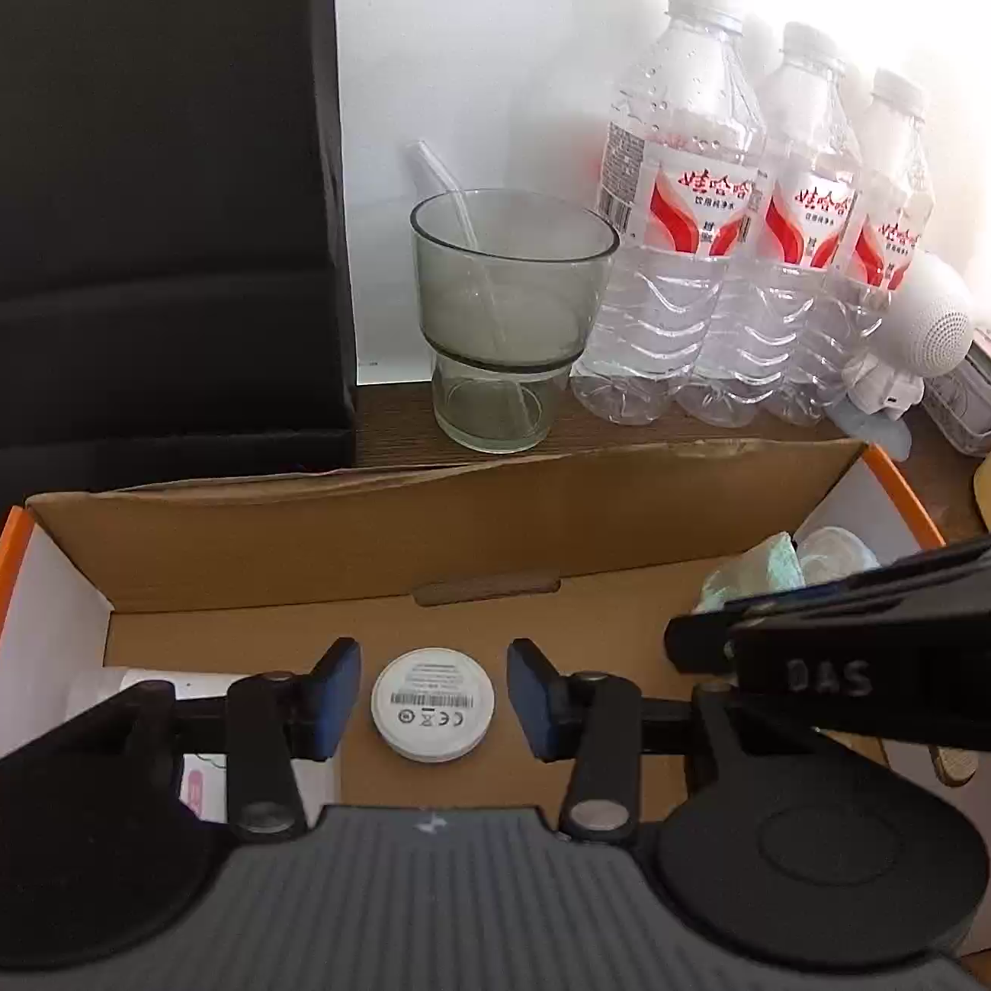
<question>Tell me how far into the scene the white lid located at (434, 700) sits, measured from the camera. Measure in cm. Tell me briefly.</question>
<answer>From the viewpoint of this photo, the white lid located at (434, 700) is 18.1 cm away.</answer>
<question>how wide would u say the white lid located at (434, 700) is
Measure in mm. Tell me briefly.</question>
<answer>The white lid located at (434, 700) is approximately 40 mm in width.</answer>
